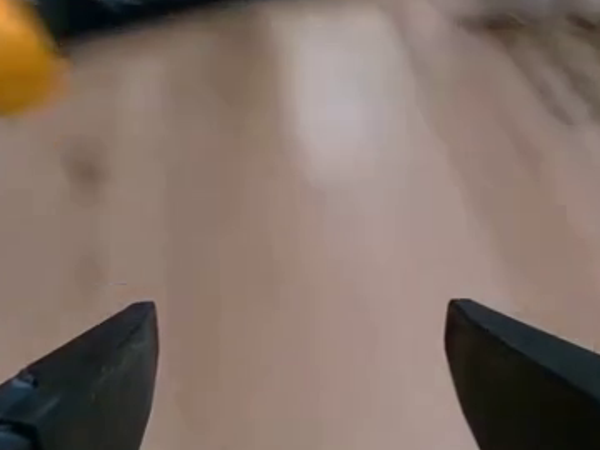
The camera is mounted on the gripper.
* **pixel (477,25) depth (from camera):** 43.8 centimeters
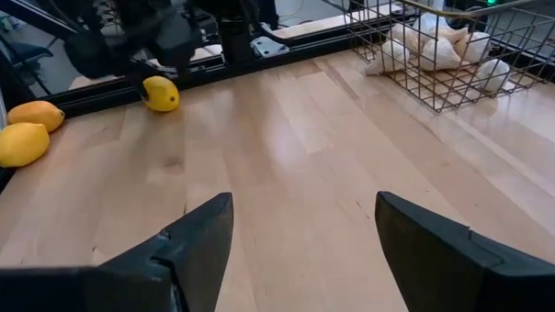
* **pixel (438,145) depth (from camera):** 32.2 centimeters
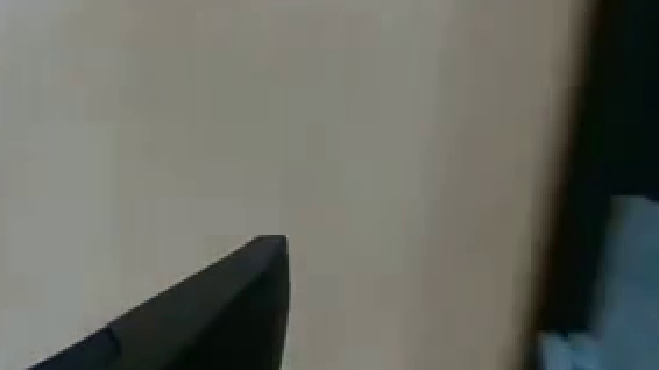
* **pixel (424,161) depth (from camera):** 25.1 centimeters
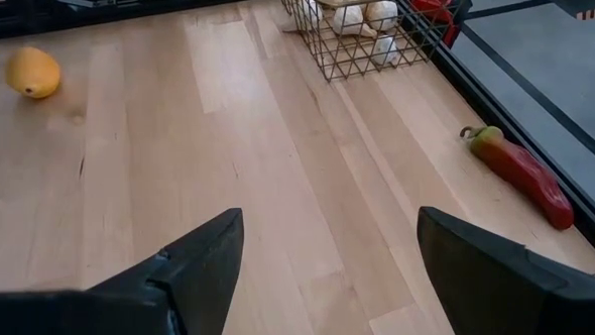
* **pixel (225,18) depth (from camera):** 53.2 centimeters
